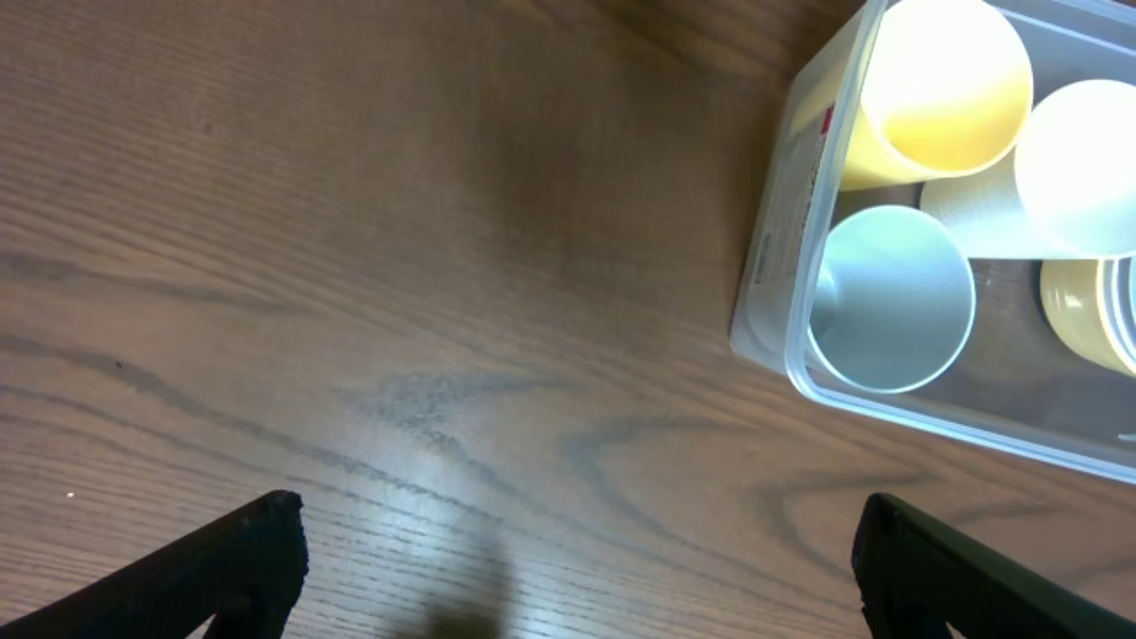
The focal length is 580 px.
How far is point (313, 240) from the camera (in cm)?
29.4
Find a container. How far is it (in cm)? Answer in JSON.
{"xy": [1023, 400], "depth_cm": 33.5}
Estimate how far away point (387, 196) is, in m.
0.298
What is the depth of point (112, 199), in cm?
28.4
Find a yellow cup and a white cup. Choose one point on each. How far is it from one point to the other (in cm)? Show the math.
Yellow cup: pixel (948, 82), depth ~ 25.5 cm
White cup: pixel (897, 299), depth ~ 27.1 cm
Gap in the image plane ~ 9.7 cm
Depth gap = 27.1 - 25.5 = 1.6 cm
Total distance = sqrt(gap in the image plane**2 + depth gap**2) = sqrt(9.7**2 + 1.6**2) = 9.8 cm
